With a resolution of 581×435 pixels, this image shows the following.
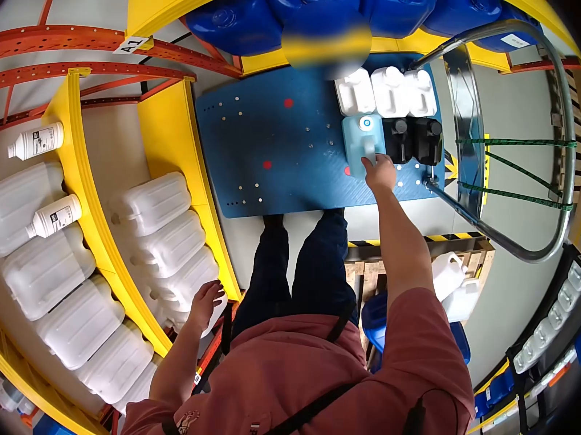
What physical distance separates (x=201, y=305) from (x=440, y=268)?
3.436ft

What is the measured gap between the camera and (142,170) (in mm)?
998

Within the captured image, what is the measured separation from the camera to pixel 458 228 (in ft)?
3.430

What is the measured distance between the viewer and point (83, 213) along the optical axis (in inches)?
18.94

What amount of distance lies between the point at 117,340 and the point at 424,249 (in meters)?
0.984

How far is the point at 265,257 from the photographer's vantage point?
0.940 metres

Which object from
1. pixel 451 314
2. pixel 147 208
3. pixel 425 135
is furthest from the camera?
pixel 451 314

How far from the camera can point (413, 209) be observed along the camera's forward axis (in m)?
1.215

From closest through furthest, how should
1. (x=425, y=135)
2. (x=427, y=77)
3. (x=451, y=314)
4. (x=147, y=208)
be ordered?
1. (x=427, y=77)
2. (x=425, y=135)
3. (x=147, y=208)
4. (x=451, y=314)

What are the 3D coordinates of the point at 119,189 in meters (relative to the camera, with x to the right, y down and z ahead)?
(-0.874, -0.142, 0.893)

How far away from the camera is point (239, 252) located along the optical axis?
4.606 feet

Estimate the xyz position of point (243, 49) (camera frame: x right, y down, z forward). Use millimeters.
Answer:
(-201, -774, 799)

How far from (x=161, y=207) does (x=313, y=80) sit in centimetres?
88.7

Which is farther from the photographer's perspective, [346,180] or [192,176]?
[192,176]

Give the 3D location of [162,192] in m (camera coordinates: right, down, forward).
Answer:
(-0.597, -0.116, 0.919)

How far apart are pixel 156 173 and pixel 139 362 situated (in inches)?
43.76

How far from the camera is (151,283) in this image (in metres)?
0.958

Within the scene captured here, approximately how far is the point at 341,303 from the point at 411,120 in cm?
60.0

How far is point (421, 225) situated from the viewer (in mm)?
1155

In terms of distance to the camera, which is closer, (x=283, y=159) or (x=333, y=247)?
(x=333, y=247)

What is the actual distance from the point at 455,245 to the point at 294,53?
1.358 meters

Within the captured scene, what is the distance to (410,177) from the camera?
86.0 centimetres
